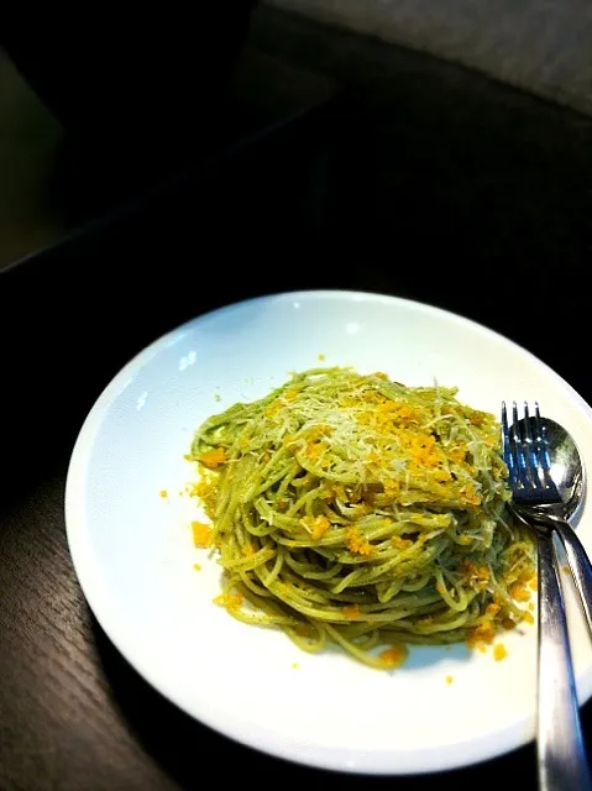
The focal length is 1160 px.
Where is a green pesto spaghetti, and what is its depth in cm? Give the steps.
Location: (362, 514)
Opposite edges: (192, 445), (533, 586)
Size in pixels = sqrt((533 - 192)^2 + (586 - 445)^2) = 369 px
Real size: about 16.5 cm
Depth = focal length * real size / size in pixels = 1160 * 16.5 / 369 = 51.9 cm
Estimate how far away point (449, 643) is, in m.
0.499
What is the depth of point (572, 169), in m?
0.726
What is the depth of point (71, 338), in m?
0.659
